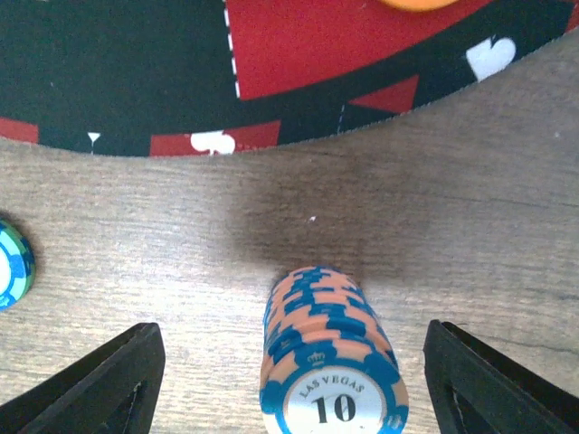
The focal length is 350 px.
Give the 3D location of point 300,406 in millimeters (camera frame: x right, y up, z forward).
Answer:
(3, -51, 94)

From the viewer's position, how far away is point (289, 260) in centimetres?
13.5

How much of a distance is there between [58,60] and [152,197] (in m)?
0.06

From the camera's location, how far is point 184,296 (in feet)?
0.46

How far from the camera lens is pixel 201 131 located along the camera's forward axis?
12.3 cm

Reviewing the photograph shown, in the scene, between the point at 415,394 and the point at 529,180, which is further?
the point at 415,394

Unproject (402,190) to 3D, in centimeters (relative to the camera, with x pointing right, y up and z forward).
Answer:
(4.1, 1.0, 12.7)

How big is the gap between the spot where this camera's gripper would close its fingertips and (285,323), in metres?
0.01

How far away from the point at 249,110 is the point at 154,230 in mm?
58

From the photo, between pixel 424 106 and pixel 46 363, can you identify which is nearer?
pixel 424 106

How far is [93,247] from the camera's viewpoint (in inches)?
5.42

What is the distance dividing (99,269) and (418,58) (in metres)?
0.14

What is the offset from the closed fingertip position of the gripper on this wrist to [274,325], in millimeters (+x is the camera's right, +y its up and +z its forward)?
(-6, 1, 14)

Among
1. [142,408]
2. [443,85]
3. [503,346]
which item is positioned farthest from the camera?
[503,346]

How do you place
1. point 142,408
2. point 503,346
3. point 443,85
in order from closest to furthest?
point 142,408, point 443,85, point 503,346

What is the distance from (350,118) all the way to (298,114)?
18 millimetres

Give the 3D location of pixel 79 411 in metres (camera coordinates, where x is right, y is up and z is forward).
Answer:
(-0.036, -0.034, 0.060)

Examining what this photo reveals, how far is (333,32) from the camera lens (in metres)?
0.11

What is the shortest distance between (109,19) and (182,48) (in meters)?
0.03

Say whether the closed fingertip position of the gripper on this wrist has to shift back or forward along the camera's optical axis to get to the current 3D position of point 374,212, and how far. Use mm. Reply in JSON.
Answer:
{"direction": "forward", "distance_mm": 34}

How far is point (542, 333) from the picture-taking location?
0.14 metres

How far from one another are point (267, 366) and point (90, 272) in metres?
0.09

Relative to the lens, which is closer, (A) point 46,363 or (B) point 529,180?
(B) point 529,180

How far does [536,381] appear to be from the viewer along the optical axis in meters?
0.06

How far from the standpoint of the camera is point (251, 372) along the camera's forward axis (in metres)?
0.15

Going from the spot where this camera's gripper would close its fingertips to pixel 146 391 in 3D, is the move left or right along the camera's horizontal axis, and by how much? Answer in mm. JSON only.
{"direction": "left", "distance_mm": 36}

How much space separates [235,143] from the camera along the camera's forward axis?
0.12 meters
